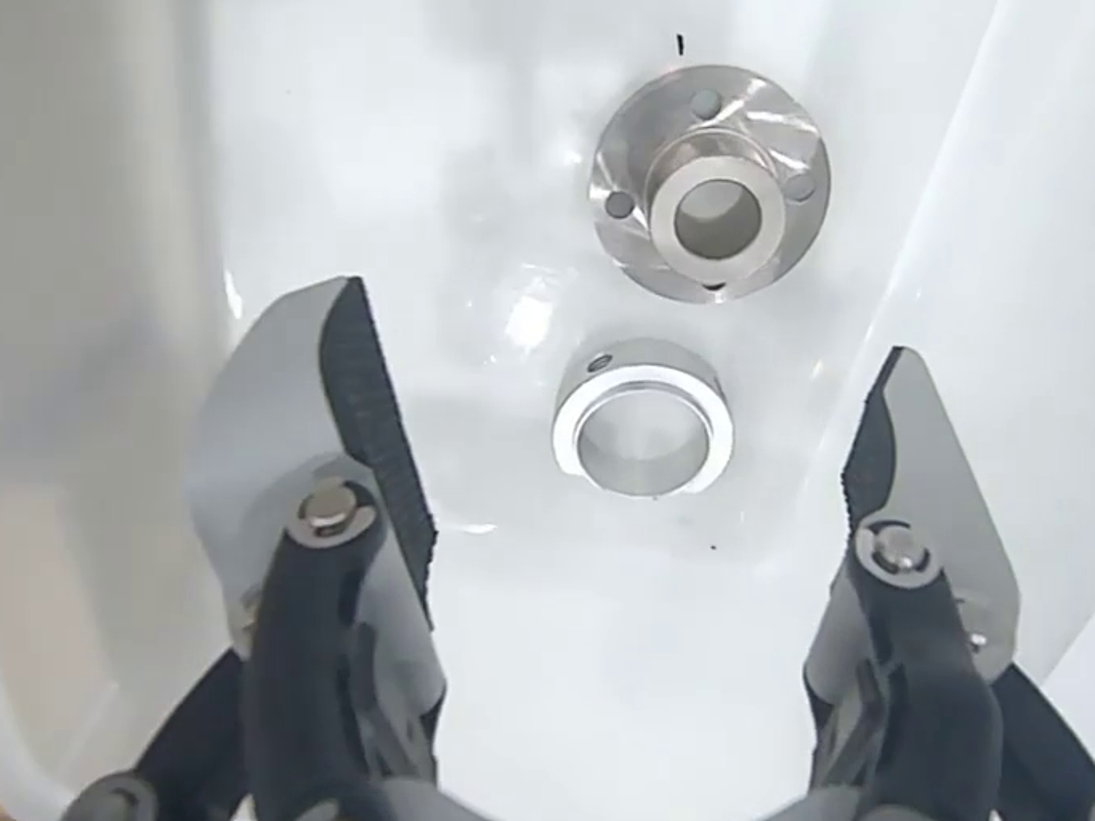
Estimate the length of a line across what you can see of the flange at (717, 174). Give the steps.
Actual size ≈ 5.5 cm
Endpoints: (624, 268), (792, 100)
Size in pixels = √((792 − 624)² + (268 − 100)²) = 238 px
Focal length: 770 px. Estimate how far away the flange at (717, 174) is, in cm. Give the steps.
Depth = focal length × actual size ÷ size in pixels = 770 × 5.5 ÷ 238 = 17.8 cm
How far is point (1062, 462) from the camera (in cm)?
13.9
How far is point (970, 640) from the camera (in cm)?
8.4
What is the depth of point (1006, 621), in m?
0.087
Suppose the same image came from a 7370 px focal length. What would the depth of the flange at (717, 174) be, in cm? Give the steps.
Depth = focal length × actual size ÷ size in pixels = 7370 × 5.5 ÷ 238 = 170.3 cm
